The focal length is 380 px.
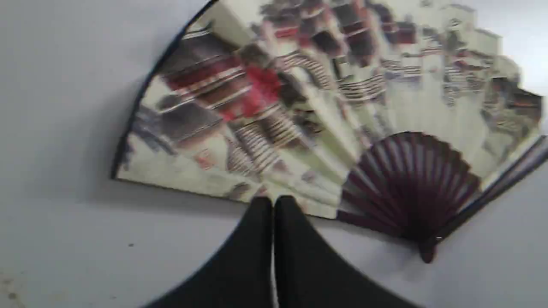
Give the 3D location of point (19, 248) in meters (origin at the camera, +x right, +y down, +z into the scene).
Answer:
(-0.159, 0.074, 0.246)

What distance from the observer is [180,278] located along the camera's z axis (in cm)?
28.9

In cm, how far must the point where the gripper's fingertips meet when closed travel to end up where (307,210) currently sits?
22.8

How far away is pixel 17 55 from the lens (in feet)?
0.852

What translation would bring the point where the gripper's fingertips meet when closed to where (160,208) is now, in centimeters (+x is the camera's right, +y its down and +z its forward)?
(-8.3, 2.8, 16.7)

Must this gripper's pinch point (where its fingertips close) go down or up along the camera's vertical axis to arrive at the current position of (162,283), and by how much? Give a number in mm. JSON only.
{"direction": "down", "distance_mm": 81}

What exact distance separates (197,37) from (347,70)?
0.159 meters

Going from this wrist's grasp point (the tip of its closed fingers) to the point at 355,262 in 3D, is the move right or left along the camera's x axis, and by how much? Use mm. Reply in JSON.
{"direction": "right", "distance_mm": 79}

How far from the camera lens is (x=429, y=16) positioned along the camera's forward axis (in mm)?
481

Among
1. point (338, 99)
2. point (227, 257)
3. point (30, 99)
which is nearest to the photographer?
point (227, 257)

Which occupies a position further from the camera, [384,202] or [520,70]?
[520,70]

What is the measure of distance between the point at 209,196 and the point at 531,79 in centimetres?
52.0

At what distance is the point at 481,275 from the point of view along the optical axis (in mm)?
440

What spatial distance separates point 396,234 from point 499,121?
23.9 centimetres

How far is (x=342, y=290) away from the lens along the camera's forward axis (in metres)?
0.066

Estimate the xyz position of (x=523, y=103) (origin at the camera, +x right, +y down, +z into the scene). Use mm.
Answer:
(354, -39, 543)

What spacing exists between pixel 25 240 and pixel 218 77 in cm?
17.8

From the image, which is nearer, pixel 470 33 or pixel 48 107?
pixel 48 107

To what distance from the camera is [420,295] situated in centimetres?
39.6

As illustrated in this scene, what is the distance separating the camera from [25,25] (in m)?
0.265

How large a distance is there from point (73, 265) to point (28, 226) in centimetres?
3.8

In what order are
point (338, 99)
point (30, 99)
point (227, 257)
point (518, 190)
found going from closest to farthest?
1. point (227, 257)
2. point (30, 99)
3. point (338, 99)
4. point (518, 190)

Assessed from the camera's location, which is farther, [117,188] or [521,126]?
[521,126]

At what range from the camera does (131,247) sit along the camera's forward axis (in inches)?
10.89

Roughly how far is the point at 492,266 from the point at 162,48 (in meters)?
0.434

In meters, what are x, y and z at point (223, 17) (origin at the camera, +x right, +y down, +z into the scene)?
(-0.040, -0.099, 0.334)

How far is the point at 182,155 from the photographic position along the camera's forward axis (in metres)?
0.289
